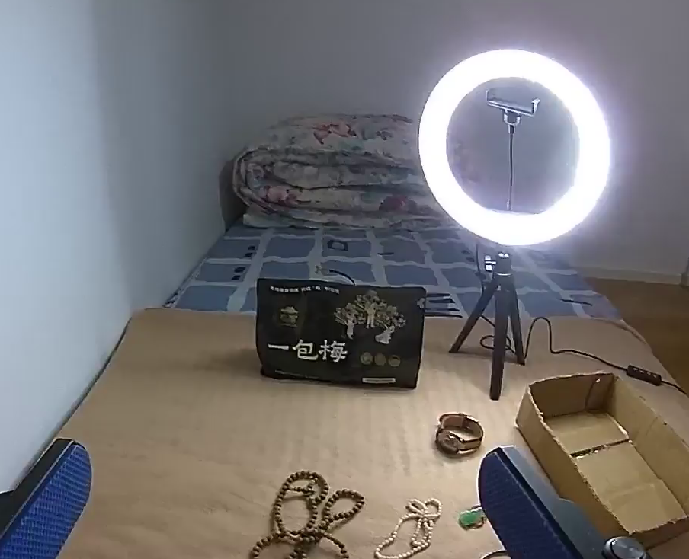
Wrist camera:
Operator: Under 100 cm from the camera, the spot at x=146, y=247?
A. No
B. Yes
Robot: B
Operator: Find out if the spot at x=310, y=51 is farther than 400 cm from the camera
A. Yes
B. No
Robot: B
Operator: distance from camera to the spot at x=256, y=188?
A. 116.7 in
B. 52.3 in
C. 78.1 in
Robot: B
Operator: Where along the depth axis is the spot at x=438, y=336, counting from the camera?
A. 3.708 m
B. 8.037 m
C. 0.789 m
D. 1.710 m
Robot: C
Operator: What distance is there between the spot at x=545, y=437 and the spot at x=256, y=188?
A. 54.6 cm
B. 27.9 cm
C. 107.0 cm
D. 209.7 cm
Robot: C
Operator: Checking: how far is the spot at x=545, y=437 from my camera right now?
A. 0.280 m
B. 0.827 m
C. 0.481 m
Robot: C
